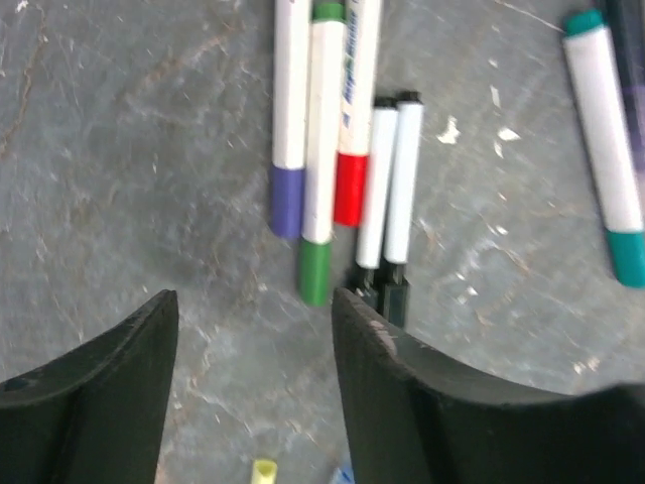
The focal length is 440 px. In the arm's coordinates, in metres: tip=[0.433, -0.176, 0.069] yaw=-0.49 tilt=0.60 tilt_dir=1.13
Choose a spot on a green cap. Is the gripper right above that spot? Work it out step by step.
Green cap: pixel (314, 272)
Spot straight below the gripper: (258, 252)
Error right in the picture ≈ 0.025 m
Error up in the picture ≈ -0.006 m
Picture right, in the arm's axes = (cos(yaw), sin(yaw)) = (cos(-0.49), sin(-0.49)) = (0.882, -0.471)
Picture up, in the arm's axes = (-sin(yaw), cos(yaw)) = (0.471, 0.882)
Move = error right × picture right + error up × picture up = 0.025 × (0.882, -0.471) + (-0.006) × (0.471, 0.882) = (0.019, -0.017) m
Goal = tip + move = (0.433, -0.176) + (0.019, -0.017) = (0.452, -0.193) m
Length of the move = √(0.019² + (-0.017)²) = 0.025 m
Lined up (within 0.02 m)? 0.025 ≥ 0.02, so no
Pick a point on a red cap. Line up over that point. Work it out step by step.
Red cap: pixel (350, 190)
Spot straight below the gripper: (258, 252)
Error right in the picture ≈ 0.038 m
Error up in the picture ≈ 0.031 m
Picture right, in the arm's axes = (cos(yaw), sin(yaw)) = (cos(-0.49), sin(-0.49)) = (0.882, -0.471)
Picture up, in the arm's axes = (-sin(yaw), cos(yaw)) = (0.471, 0.882)
Move = error right × picture right + error up × picture up = 0.038 × (0.882, -0.471) + 0.031 × (0.471, 0.882) = (0.048, 0.009) m
Goal = tip + move = (0.433, -0.176) + (0.048, 0.009) = (0.481, -0.167) m
Length of the move = √(0.048² + 0.009²) = 0.049 m
Lined up already (within 0.02 m)? 0.049 ≥ 0.02, so no
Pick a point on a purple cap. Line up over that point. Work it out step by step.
Purple cap: pixel (286, 202)
Spot straight below the gripper: (258, 252)
Error right in the picture ≈ 0.012 m
Error up in the picture ≈ 0.026 m
Picture right, in the arm's axes = (cos(yaw), sin(yaw)) = (cos(-0.49), sin(-0.49)) = (0.882, -0.471)
Picture up, in the arm's axes = (-sin(yaw), cos(yaw)) = (0.471, 0.882)
Move = error right × picture right + error up × picture up = 0.012 × (0.882, -0.471) + 0.026 × (0.471, 0.882) = (0.023, 0.017) m
Goal = tip + move = (0.433, -0.176) + (0.023, 0.017) = (0.456, -0.159) m
Length of the move = √(0.023² + 0.017²) = 0.029 m
Lined up already (within 0.02 m)? 0.029 ≥ 0.02, so no
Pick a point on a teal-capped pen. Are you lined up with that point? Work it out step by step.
Teal-capped pen: pixel (607, 151)
Spot straight below the gripper: (258, 252)
Error right in the picture ≈ 0.144 m
Error up in the picture ≈ 0.045 m
Picture right, in the arm's axes = (cos(yaw), sin(yaw)) = (cos(-0.49), sin(-0.49)) = (0.882, -0.471)
Picture up, in the arm's axes = (-sin(yaw), cos(yaw)) = (0.471, 0.882)
Move = error right × picture right + error up × picture up = 0.144 × (0.882, -0.471) + 0.045 × (0.471, 0.882) = (0.148, -0.028) m
Goal = tip + move = (0.433, -0.176) + (0.148, -0.028) = (0.581, -0.204) m
Length of the move = √(0.148² + (-0.028)²) = 0.151 m
Lined up (within 0.02 m)? 0.151 ≥ 0.02, so no
